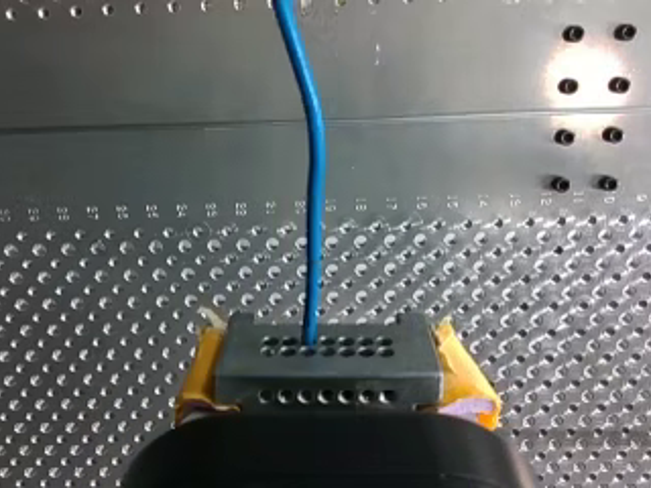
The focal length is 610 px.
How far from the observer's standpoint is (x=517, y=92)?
1.257 ft

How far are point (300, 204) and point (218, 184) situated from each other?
0.181ft

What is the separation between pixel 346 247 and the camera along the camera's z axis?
0.414m

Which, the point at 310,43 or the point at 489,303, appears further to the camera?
the point at 489,303

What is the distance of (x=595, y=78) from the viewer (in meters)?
0.380

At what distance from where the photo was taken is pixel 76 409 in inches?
17.87

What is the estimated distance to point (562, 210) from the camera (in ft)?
1.326

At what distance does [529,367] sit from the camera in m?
0.438

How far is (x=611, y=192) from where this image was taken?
0.400 meters

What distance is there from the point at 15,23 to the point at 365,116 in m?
0.222

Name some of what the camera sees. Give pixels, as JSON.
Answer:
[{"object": "blue cable", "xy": [314, 153]}]

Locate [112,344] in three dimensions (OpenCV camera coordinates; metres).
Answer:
(-0.153, 0.073, 0.438)

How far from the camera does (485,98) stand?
1.262 feet

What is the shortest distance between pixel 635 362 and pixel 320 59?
0.989 ft

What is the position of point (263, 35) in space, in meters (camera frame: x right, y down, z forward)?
(-0.038, -0.127, 0.376)

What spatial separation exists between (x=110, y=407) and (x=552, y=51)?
1.273ft

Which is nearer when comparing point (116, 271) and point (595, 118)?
point (595, 118)

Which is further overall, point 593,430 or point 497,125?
point 593,430
